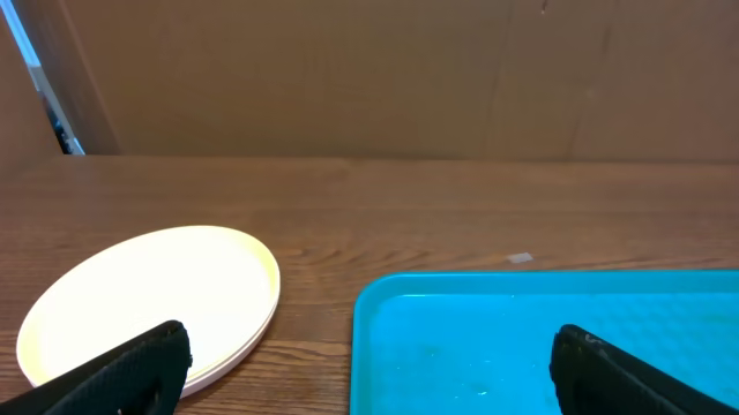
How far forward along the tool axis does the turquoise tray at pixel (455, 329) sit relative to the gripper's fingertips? 16.2cm
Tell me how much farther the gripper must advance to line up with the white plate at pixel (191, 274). 22.1cm
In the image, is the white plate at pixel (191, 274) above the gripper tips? yes
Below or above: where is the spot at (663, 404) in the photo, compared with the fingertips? below
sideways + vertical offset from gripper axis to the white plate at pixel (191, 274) 17.3cm left, 14.2cm down
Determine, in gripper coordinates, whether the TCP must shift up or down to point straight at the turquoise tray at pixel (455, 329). down
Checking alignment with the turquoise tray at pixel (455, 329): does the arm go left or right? right
